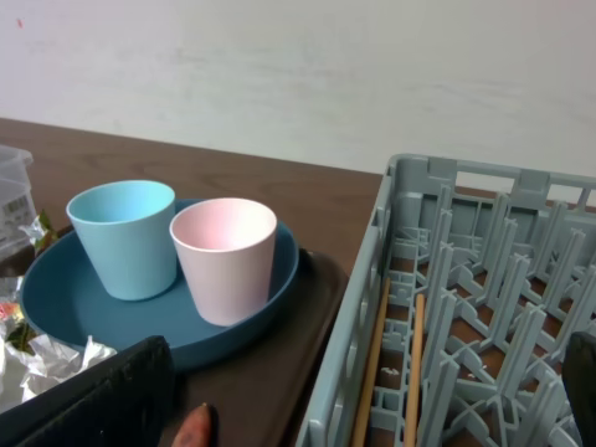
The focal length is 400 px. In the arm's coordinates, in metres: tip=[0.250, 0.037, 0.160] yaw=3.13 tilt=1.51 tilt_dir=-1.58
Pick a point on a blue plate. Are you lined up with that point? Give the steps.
Blue plate: at (71, 311)
Spot straight below the gripper: below the picture
Error right in the picture ≈ -0.213 m
Error up in the picture ≈ 0.167 m
Picture right, in the arm's axes = (cos(yaw), sin(yaw)) = (cos(3.13), sin(3.13)) = (-1.000, 0.012)
Picture up, in the arm's axes = (-sin(yaw), cos(yaw)) = (-0.012, -1.000)
Move = error right * picture right + error up * picture up = -0.213 * (-1.000, 0.012) + 0.167 * (-0.012, -1.000) = (0.211, -0.170) m
Target = tip + move = (0.250, 0.037) + (0.211, -0.170) = (0.461, -0.133) m
Distance to move = sqrt(0.211^2 + (-0.170)^2) = 0.271 m
Lined up (within 0.02 m)? 0.271 >= 0.02, so no
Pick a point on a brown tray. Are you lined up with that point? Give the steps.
Brown tray: at (256, 384)
Spot straight below the gripper: below the picture
Error right in the picture ≈ -0.064 m
Error up in the picture ≈ 0.125 m
Picture right, in the arm's axes = (cos(yaw), sin(yaw)) = (cos(3.13), sin(3.13)) = (-1.000, 0.012)
Picture up, in the arm's axes = (-sin(yaw), cos(yaw)) = (-0.012, -1.000)
Move = error right * picture right + error up * picture up = -0.064 * (-1.000, 0.012) + 0.125 * (-0.012, -1.000) = (0.062, -0.126) m
Target = tip + move = (0.250, 0.037) + (0.062, -0.126) = (0.312, -0.089) m
Distance to move = sqrt(0.062^2 + (-0.126)^2) = 0.140 m
Lined up (within 0.02 m)? 0.140 >= 0.02, so no
